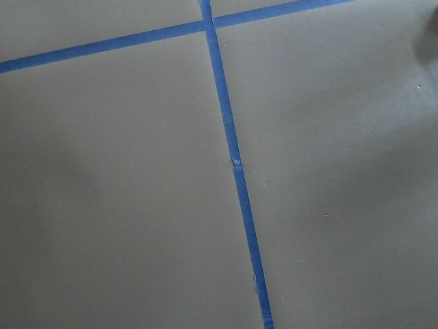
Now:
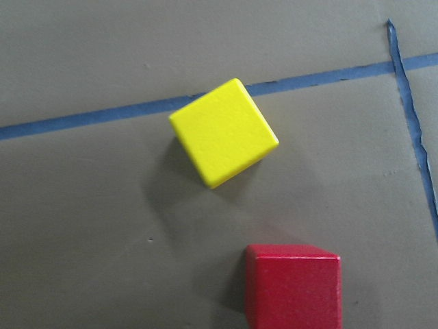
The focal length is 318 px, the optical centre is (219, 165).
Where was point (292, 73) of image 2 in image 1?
out of view
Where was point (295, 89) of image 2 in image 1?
out of view
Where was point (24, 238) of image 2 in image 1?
[329, 86]
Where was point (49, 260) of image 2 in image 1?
[348, 101]
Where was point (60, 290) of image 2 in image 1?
[356, 123]
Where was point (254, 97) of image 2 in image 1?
out of view
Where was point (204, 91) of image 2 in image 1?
out of view
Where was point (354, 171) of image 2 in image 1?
out of view
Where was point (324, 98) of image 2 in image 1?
out of view
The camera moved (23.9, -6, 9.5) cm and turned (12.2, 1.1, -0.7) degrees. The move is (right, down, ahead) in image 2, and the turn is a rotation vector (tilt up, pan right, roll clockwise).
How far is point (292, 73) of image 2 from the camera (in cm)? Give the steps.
Same point in image 1: out of view, so can't triangulate
Estimated depth: about 24.6 cm
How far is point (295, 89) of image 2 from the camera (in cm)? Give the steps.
Same point in image 1: out of view, so can't triangulate
Estimated depth: about 24.5 cm
